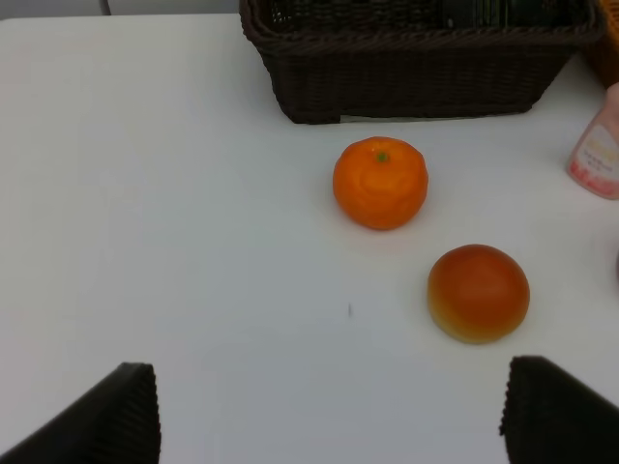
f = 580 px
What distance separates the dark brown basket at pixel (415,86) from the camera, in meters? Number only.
0.470
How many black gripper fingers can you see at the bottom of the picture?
There are two black gripper fingers in view.
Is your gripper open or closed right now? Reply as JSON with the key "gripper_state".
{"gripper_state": "open"}
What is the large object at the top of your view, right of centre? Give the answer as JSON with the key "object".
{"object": "dark brown woven basket"}
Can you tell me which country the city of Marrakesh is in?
Marrakesh is in Morocco.
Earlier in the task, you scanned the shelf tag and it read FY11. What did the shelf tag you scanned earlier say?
It said FY11.
